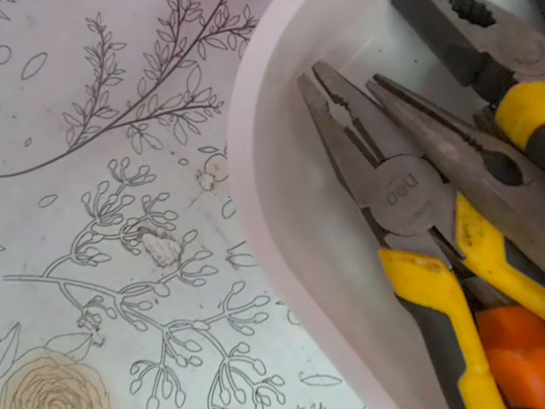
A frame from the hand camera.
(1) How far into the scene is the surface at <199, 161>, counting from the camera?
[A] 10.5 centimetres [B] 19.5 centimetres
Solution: [B]
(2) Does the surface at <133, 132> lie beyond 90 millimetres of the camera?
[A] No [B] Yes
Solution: [B]
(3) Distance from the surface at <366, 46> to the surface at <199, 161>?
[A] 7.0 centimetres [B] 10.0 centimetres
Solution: [A]
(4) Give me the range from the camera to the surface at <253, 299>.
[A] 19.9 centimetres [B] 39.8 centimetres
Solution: [A]
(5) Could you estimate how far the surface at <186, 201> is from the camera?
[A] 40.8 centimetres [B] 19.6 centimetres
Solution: [B]
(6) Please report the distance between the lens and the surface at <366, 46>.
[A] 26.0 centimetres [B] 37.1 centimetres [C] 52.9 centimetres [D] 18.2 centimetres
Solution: [D]
